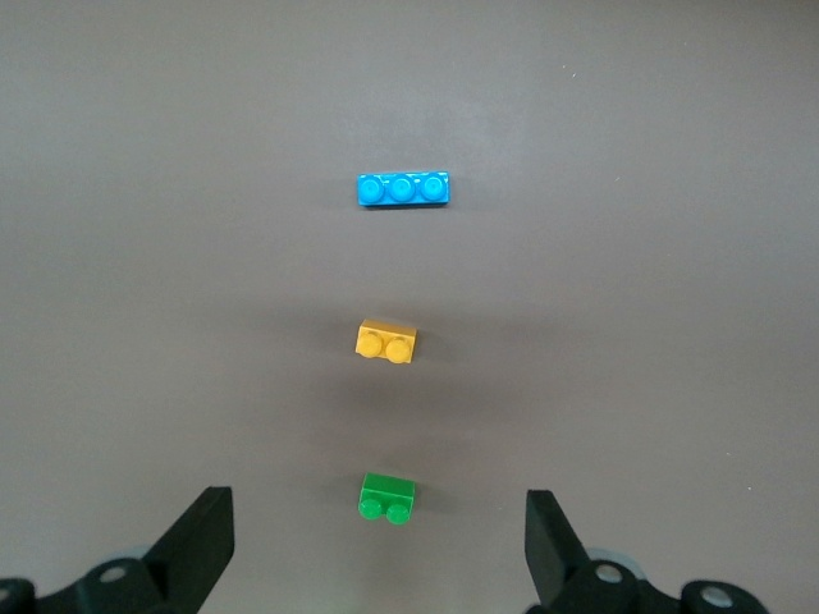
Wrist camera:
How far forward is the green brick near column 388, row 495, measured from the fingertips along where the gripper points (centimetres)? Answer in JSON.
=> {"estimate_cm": 40.3}
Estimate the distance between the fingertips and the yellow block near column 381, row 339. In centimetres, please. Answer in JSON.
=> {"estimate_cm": 38.1}
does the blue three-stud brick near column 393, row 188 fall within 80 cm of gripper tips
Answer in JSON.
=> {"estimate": true}
